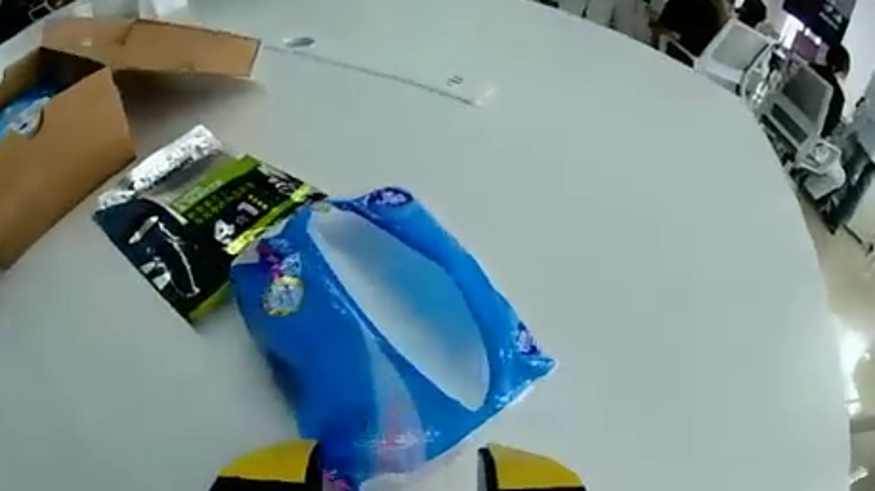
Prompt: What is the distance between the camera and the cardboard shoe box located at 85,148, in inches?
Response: roughly 9.1 inches

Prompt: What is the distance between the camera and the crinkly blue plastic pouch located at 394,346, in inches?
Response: roughly 5.5 inches

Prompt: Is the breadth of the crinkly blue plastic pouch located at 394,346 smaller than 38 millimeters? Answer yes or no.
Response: no

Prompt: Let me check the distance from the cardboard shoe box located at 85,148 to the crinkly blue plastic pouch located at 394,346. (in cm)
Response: roughly 28.1 centimeters

